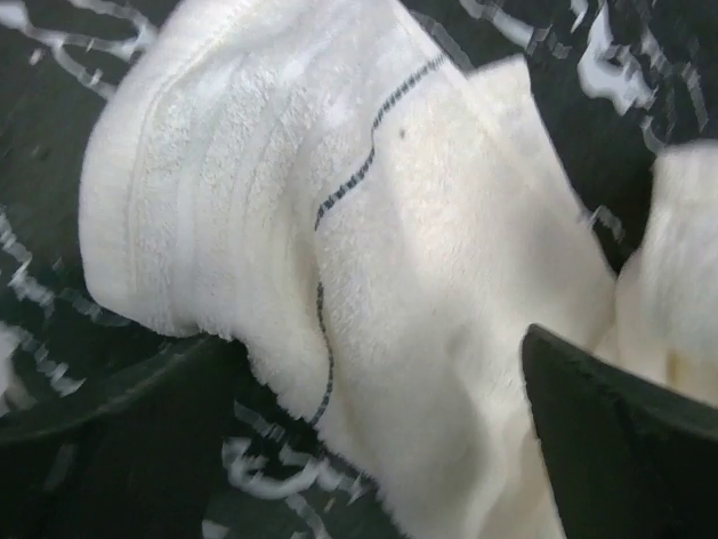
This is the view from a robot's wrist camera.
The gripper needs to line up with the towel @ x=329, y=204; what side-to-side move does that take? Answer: left 12 mm
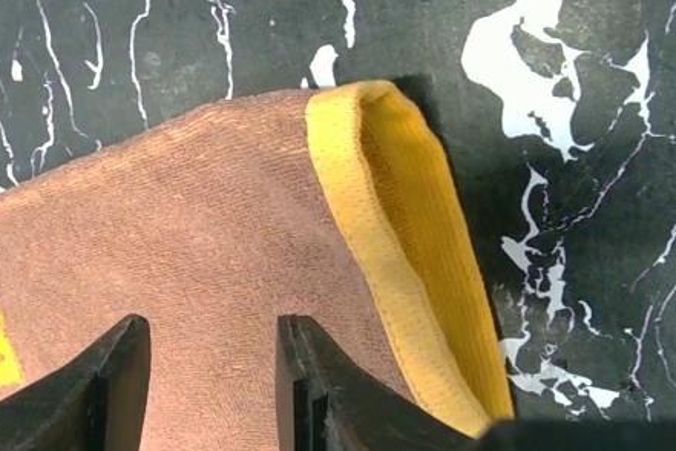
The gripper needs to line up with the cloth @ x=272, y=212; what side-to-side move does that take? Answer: right 16 mm
